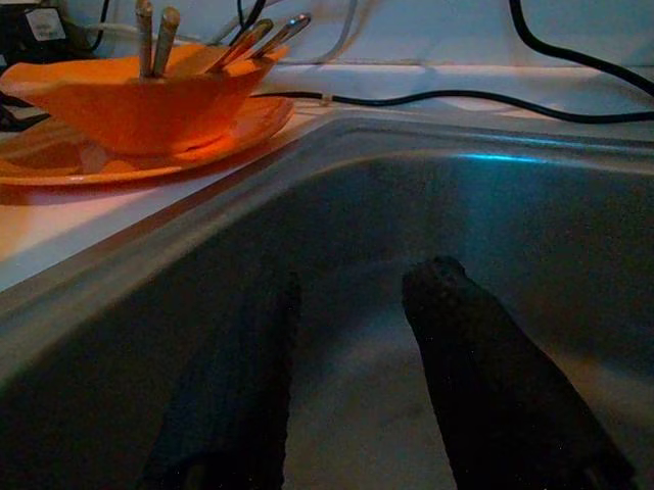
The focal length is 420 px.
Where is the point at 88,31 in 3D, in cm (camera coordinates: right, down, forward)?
(-32.2, -29.0, 55.0)

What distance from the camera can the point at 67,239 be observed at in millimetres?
204

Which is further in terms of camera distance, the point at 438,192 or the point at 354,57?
the point at 354,57

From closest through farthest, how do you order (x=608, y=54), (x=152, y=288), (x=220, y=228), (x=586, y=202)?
(x=152, y=288) < (x=220, y=228) < (x=586, y=202) < (x=608, y=54)

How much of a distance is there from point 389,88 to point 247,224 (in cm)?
23.3

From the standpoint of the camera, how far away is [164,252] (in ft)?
0.627

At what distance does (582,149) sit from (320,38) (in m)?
0.265

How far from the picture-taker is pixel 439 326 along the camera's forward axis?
0.080m

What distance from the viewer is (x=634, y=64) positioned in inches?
11.93

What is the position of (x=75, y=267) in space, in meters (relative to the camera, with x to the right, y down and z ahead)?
(-0.108, 0.010, 0.175)

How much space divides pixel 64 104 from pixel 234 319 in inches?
9.46

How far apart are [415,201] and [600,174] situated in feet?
0.387

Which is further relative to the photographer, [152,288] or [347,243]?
[347,243]

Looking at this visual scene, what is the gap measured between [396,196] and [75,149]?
0.787 feet

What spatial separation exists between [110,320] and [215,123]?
17.6 centimetres

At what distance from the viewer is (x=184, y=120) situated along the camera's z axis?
273 millimetres

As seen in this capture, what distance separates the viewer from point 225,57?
25.0 centimetres

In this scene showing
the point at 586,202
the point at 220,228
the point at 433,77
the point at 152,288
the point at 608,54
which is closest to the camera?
the point at 152,288

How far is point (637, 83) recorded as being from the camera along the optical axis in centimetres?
27.9

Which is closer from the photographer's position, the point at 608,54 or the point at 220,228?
the point at 220,228

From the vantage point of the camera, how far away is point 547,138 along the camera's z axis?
0.284 meters

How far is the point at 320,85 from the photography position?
1.376 ft

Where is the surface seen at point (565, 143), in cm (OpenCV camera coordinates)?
(16.1, -6.9, 27.6)
